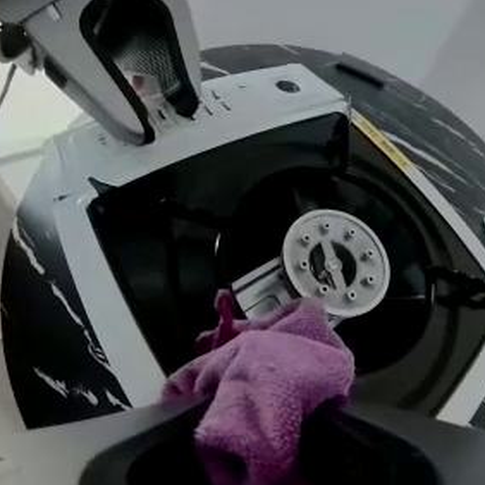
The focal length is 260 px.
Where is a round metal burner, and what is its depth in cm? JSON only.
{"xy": [334, 258], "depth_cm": 15.5}
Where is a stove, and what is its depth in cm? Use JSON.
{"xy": [272, 198], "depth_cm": 15.4}
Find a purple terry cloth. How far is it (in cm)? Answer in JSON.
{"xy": [272, 368], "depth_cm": 8.5}
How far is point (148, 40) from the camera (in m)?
0.135
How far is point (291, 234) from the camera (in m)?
0.146
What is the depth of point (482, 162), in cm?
37.7
